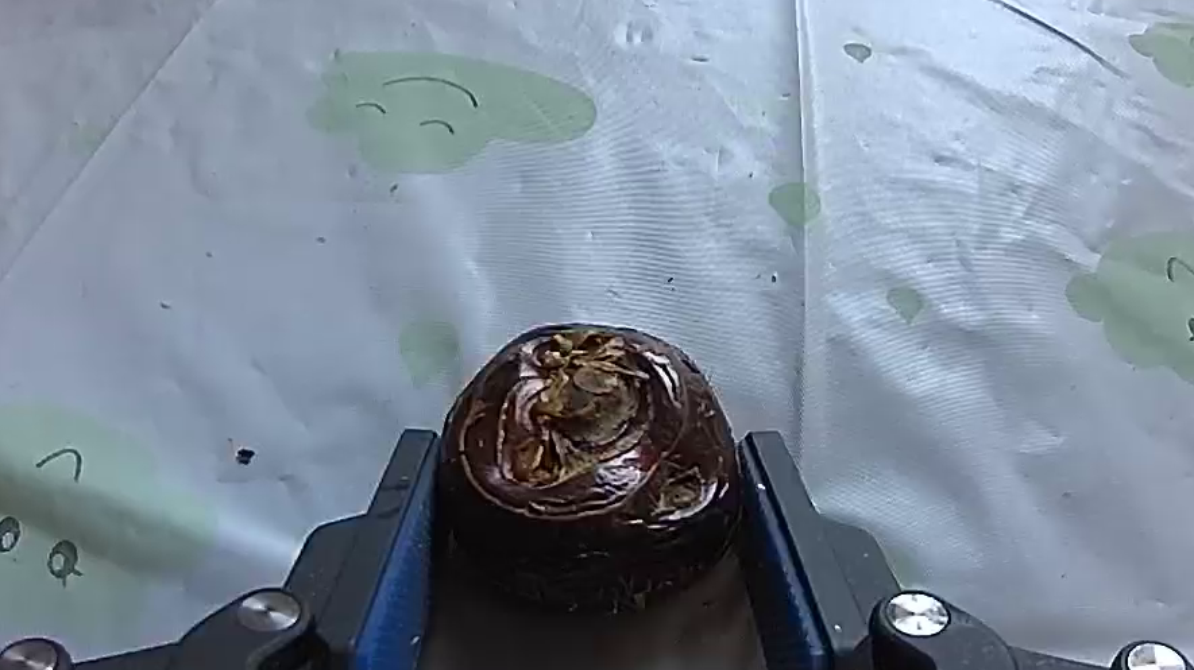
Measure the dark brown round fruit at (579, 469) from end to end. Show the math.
Actual size ≈ 3.9 cm
Edge pixels: (440, 469), (735, 469)
Size in the image = 735 - 440 = 295 px
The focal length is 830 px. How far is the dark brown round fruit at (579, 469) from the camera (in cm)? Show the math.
Distance from the camera = focal length · actual size / size in the image = 830 · 3.9 / 295 = 11.0 cm
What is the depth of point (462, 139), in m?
0.179
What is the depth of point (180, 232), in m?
0.160
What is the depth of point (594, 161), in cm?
17.3
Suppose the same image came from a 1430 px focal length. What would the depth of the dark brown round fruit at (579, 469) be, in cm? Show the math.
Distance from the camera = focal length · actual size / size in the image = 1430 · 3.9 / 295 = 18.9 cm
